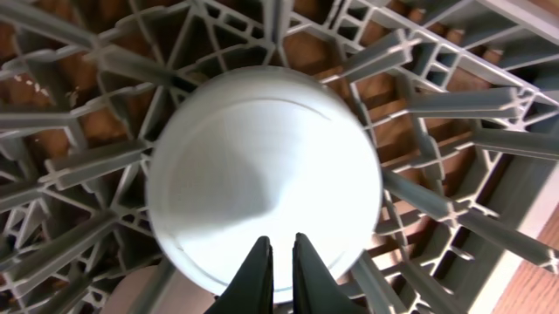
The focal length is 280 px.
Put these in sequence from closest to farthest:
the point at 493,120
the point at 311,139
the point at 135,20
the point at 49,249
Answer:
the point at 311,139 < the point at 49,249 < the point at 135,20 < the point at 493,120

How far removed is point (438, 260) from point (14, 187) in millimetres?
287

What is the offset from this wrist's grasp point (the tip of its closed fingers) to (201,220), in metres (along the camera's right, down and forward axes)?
(-0.031, -0.008, 0.024)

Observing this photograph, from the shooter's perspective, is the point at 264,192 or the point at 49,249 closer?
the point at 264,192

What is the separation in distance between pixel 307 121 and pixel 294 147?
0.038ft

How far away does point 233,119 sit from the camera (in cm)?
11.2

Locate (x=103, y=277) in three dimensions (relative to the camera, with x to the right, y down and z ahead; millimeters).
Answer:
(-124, 87, 200)

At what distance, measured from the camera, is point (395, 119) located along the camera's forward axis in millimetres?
207

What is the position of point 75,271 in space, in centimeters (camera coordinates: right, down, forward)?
(-14.2, 8.2, 19.8)

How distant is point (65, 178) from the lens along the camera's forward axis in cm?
11.5

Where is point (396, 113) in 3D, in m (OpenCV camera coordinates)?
(0.079, -0.028, 0.188)

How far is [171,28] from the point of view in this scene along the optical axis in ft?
0.61

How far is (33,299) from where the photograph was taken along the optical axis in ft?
0.64

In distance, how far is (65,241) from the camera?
15.0cm

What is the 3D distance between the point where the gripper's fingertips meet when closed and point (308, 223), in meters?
0.03

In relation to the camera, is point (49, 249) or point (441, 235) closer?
point (49, 249)

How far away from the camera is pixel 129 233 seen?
0.651 feet

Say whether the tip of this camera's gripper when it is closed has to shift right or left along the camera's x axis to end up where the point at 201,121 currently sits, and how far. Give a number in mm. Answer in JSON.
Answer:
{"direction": "left", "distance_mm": 30}

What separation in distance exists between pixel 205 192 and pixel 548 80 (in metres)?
0.23

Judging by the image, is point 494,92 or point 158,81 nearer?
point 494,92

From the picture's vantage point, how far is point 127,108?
191 millimetres

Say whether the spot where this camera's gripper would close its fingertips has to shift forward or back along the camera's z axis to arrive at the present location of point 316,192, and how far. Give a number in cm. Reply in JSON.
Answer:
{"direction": "forward", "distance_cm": 2.3}

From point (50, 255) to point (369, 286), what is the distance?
0.16 metres

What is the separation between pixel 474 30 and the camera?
0.585ft

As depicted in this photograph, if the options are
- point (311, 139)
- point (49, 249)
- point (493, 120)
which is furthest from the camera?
point (493, 120)

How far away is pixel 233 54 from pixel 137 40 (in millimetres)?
65

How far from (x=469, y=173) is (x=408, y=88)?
0.08m
